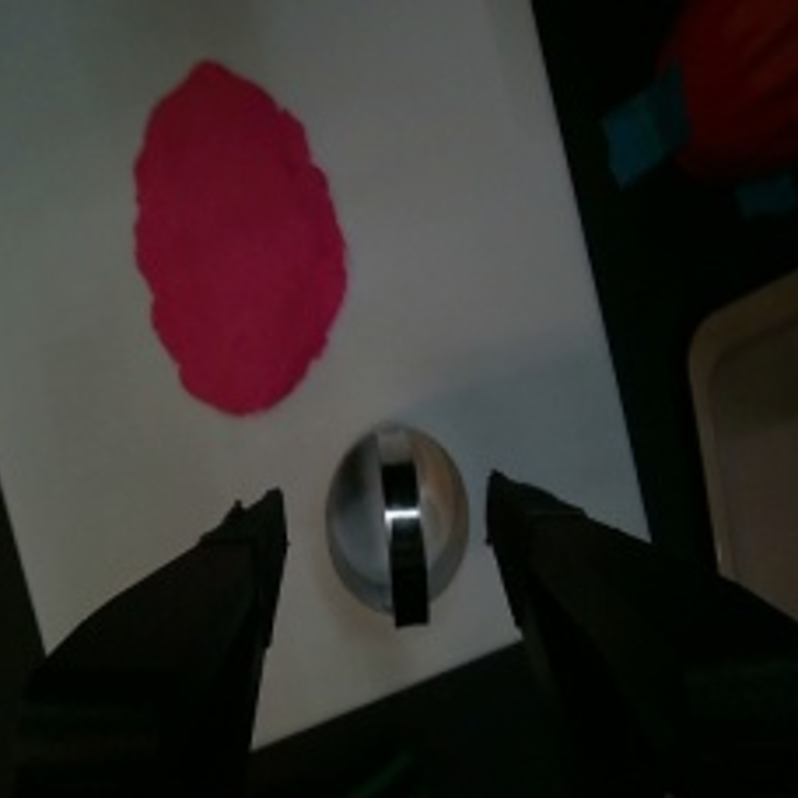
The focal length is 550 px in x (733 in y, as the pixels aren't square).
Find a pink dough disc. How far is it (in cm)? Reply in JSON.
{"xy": [239, 246], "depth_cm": 24.0}
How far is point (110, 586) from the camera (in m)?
0.246
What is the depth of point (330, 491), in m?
0.245
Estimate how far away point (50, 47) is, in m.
0.235
